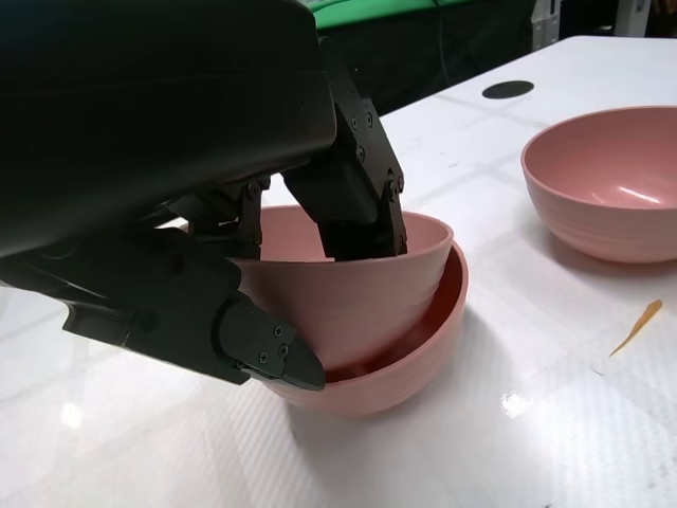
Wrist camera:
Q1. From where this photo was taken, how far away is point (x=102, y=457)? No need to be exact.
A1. Point (x=102, y=457) sits about 0.22 m away.

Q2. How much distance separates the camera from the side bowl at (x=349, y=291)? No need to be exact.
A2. Roughly 0.13 m.

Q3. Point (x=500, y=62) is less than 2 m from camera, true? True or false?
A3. True.

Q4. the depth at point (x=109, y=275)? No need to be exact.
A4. Estimated at 0.08 m.

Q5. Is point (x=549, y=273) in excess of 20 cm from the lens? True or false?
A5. True.

